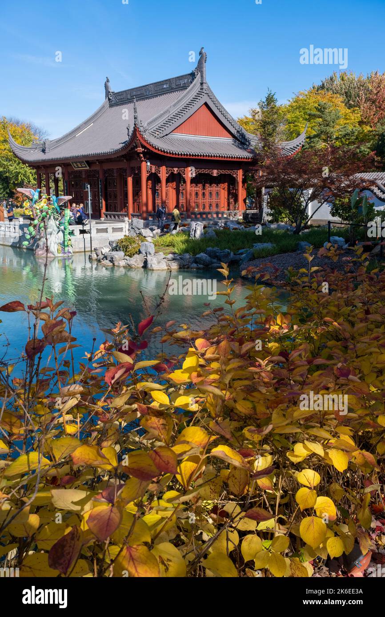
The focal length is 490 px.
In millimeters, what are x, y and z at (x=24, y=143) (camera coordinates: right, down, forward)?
(-14231, -13968, 41188)

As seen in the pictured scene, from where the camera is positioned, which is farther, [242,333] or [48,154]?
[48,154]

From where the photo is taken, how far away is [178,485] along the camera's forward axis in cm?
181

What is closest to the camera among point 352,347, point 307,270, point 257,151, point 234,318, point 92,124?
point 352,347

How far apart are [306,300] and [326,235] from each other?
503 inches

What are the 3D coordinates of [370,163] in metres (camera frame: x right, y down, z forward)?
(6.80, -5.56, 18.59)

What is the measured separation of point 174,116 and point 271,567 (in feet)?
72.8

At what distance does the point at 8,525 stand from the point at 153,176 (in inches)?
863

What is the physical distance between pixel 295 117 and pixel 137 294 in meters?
27.6

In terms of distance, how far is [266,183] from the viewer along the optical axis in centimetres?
1814

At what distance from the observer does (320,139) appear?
1204 inches

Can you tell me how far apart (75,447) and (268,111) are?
99.7 feet

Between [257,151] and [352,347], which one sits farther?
[257,151]

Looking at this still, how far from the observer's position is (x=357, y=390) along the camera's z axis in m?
1.76

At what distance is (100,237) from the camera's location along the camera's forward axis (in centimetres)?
1864

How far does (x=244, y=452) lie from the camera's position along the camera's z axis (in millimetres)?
1436

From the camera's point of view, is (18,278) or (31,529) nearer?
(31,529)

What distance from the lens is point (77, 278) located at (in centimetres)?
1307

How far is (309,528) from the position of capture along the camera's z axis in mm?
1432

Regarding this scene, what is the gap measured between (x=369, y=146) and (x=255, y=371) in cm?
3293

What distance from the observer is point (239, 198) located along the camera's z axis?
77.5 ft

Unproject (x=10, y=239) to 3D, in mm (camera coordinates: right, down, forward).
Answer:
(-8119, -3083, 21719)

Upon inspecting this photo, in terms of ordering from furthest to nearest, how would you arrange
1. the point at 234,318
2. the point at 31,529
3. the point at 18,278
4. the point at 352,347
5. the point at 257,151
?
1. the point at 257,151
2. the point at 18,278
3. the point at 234,318
4. the point at 352,347
5. the point at 31,529
